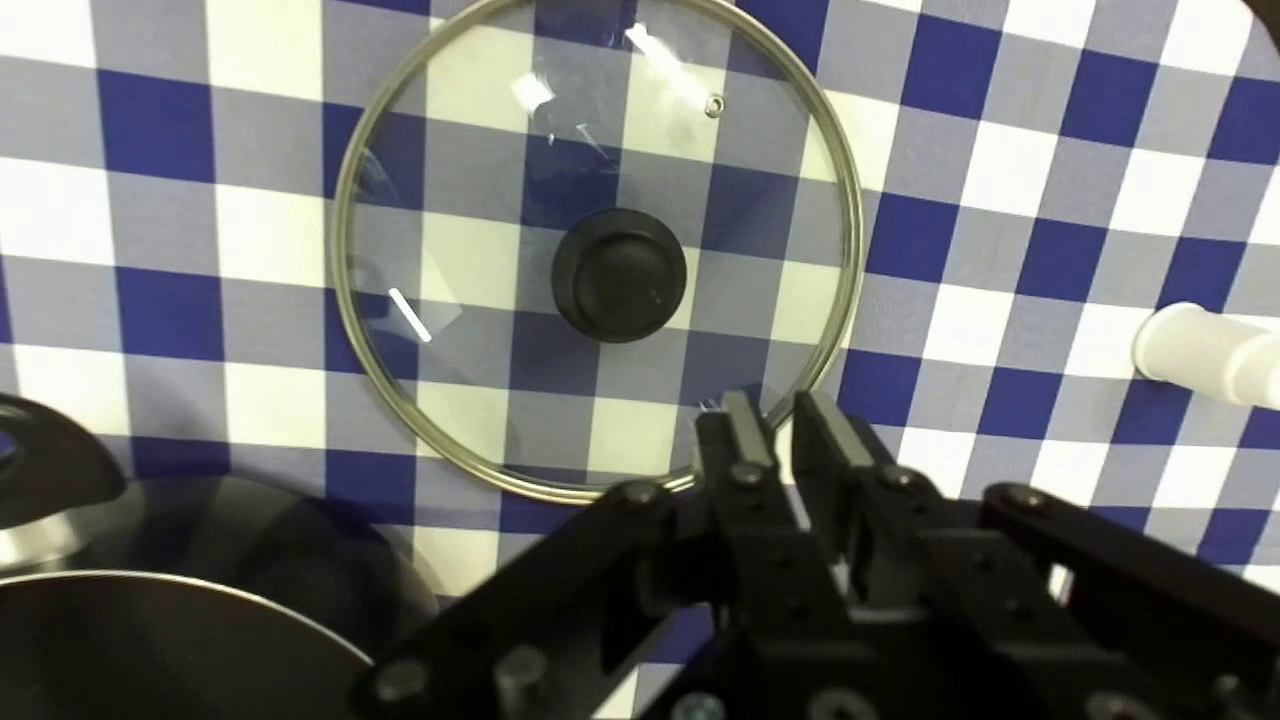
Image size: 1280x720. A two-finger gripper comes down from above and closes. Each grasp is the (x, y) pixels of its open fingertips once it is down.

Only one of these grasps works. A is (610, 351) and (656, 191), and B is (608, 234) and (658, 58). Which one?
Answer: A

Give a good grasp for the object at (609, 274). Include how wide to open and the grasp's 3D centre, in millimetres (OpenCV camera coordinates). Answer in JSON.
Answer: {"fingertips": [[535, 309], [695, 228]], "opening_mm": 82, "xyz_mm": [-13, -43, 334]}

